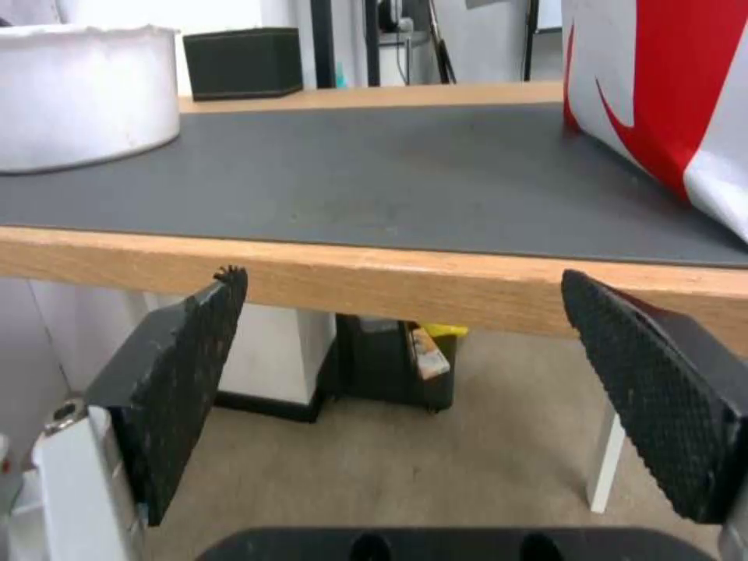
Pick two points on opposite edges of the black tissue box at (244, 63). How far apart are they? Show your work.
True span ≈ 22.2 cm
Edges: (189, 69), (300, 59)
Span in the image = √((300 − 189)² + (69 − 59)²) = 111 px
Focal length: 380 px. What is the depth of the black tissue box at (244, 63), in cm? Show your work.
Depth = focal length × true span ÷ span in the image = 380 × 22.2 ÷ 111 = 76.0 cm
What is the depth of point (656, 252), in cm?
21.7
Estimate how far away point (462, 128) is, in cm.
44.9
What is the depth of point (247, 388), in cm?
123.0
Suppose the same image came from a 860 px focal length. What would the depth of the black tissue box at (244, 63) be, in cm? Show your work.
Depth = focal length × true span ÷ span in the image = 860 × 22.2 ÷ 111 = 172.0 cm
